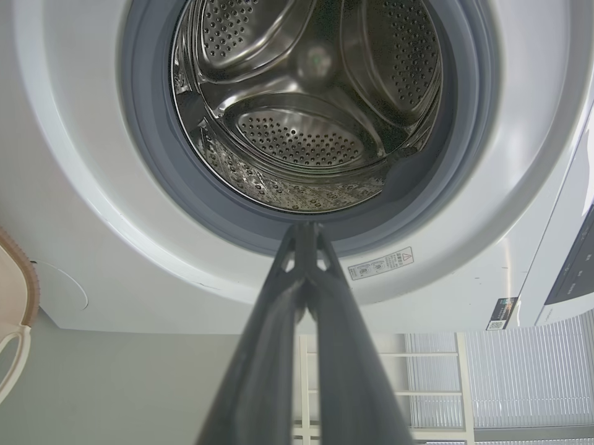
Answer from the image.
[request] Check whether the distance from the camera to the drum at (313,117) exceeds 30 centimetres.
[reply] Yes.
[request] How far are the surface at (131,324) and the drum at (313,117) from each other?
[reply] 51.9 centimetres.
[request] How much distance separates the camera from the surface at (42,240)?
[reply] 38.7 centimetres.
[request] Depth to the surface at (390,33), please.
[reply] 53.6 centimetres.
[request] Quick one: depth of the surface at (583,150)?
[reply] 25.2 centimetres.
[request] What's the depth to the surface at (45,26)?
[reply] 25.4 centimetres.
